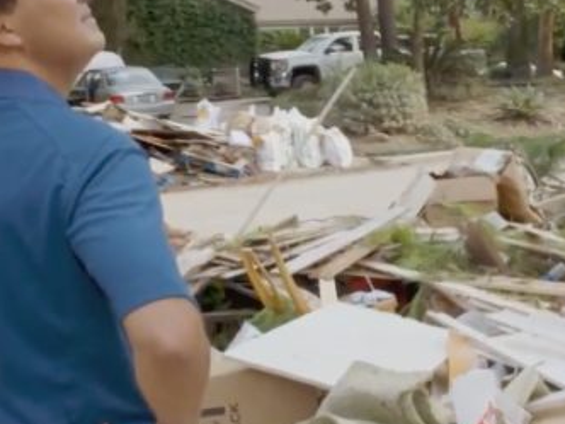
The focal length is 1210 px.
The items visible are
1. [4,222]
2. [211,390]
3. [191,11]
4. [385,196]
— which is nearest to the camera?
[4,222]

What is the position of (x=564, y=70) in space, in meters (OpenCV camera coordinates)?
(7.28, -3.65, 30.97)

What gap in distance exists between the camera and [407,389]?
397cm

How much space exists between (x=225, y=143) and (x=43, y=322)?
45.1 feet

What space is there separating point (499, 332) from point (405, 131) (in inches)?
586

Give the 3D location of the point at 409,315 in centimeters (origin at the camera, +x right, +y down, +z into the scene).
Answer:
(59, 48, 563)

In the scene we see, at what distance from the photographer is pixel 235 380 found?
437 centimetres

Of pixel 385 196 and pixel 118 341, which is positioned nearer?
pixel 118 341

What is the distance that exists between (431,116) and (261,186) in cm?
755

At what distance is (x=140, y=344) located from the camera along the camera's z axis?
63.3 inches

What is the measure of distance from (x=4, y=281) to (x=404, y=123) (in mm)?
18138

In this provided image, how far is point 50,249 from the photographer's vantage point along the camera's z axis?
168 centimetres

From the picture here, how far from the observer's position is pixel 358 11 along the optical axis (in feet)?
83.0

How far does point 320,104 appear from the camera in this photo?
20618mm

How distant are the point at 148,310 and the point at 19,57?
470mm

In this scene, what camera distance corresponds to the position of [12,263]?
1706 millimetres

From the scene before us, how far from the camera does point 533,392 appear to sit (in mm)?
4084

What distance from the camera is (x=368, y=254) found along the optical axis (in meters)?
6.34

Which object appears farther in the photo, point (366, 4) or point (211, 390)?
point (366, 4)

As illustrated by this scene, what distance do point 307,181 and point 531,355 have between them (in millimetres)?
10368

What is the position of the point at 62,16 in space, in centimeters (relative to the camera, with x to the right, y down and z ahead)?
(-33, -29, 183)

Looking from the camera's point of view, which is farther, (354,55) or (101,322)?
(354,55)

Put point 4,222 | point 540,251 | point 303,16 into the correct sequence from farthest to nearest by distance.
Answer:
point 303,16 → point 540,251 → point 4,222
